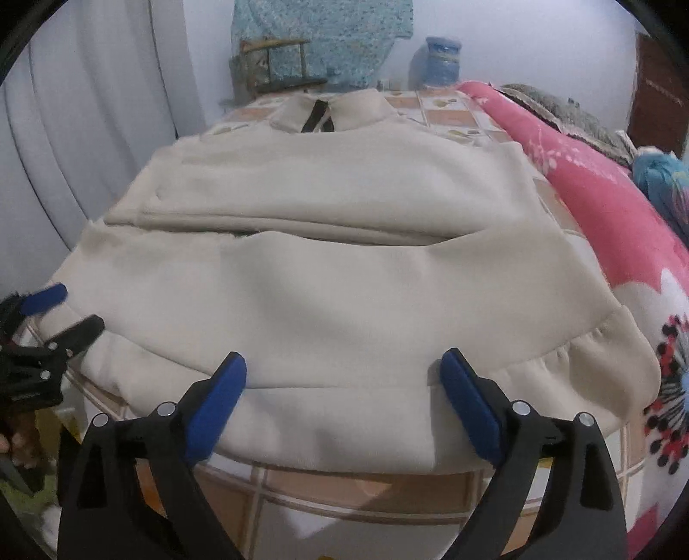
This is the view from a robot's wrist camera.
The z-distance from the camera to pixel (457, 455) is 0.081 m.
The z-distance from the camera to pixel (356, 152) is 0.229 m.
The z-distance from the camera to pixel (383, 191) is 0.181 m.
The z-distance from the camera to pixel (343, 507) is 0.086 m.
The z-distance from the camera to pixel (195, 160) is 0.252 m.
The z-distance from the camera to pixel (447, 330) is 0.123 m.
